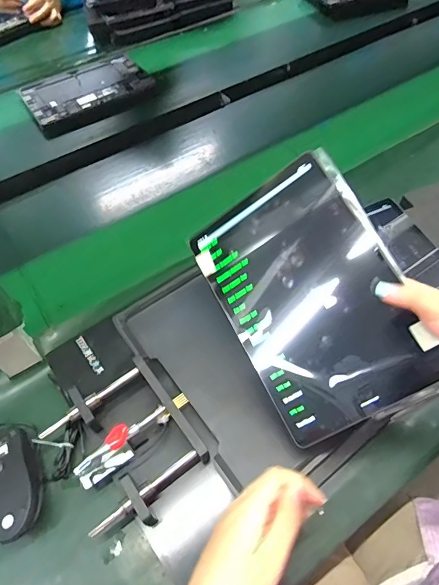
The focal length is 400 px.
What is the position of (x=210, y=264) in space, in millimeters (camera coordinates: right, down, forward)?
(-9, -30, 451)

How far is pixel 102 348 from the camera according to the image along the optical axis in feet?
1.63

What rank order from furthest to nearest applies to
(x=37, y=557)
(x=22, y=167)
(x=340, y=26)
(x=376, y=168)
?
(x=340, y=26), (x=22, y=167), (x=376, y=168), (x=37, y=557)

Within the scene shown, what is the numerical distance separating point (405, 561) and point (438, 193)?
0.51 metres

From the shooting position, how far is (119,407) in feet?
1.50

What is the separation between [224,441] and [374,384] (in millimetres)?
166

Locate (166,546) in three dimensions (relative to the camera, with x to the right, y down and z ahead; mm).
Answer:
(-51, 244, 382)

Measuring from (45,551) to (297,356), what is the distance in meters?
0.32

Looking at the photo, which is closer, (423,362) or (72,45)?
(423,362)

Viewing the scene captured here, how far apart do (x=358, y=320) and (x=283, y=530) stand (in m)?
0.20

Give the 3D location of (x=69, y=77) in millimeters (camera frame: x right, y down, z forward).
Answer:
(-337, -480, 913)

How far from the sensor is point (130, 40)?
1.02 metres

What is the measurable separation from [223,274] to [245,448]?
188mm

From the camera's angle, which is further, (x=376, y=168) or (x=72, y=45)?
(x=72, y=45)

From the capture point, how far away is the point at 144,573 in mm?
387

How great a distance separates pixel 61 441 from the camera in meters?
0.44

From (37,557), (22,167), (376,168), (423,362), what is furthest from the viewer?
(22,167)

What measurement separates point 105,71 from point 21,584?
942 millimetres

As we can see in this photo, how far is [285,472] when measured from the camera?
316 millimetres

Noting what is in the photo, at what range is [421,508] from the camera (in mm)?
556

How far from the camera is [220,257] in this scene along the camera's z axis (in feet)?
1.47

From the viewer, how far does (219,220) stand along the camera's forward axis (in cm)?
45.4

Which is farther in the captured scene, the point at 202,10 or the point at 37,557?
the point at 202,10
